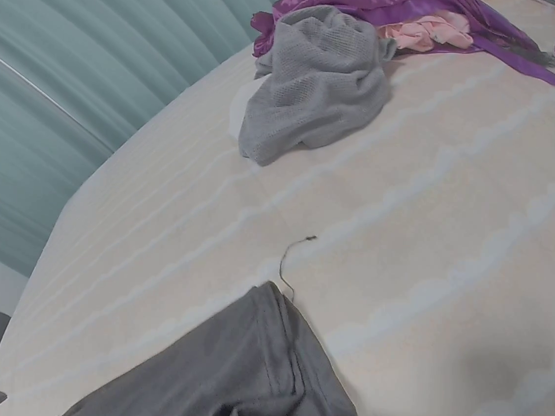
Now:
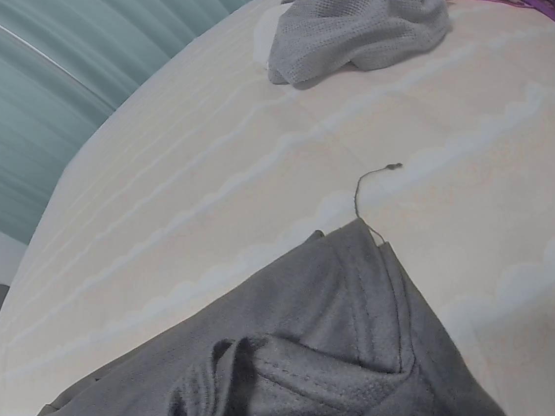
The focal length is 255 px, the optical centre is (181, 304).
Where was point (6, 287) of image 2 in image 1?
[5, 315]
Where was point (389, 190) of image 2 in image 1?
[306, 255]
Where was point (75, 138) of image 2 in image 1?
[75, 176]
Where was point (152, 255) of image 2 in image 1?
[147, 297]
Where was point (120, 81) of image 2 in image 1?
[118, 125]
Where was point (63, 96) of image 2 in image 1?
[65, 136]
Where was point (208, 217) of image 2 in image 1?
[188, 271]
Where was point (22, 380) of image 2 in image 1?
[32, 400]
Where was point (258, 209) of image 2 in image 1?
[221, 267]
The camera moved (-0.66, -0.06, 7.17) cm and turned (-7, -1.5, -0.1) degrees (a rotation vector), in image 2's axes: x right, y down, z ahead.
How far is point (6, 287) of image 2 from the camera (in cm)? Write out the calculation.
Same point in image 1: (5, 315)
Lens distortion: too large to triangulate
Depth by eye ≈ 203.9 cm
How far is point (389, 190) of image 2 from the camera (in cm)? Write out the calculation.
Same point in image 1: (306, 255)
Lens distortion: too large to triangulate
Depth by eye ≈ 10.1 cm
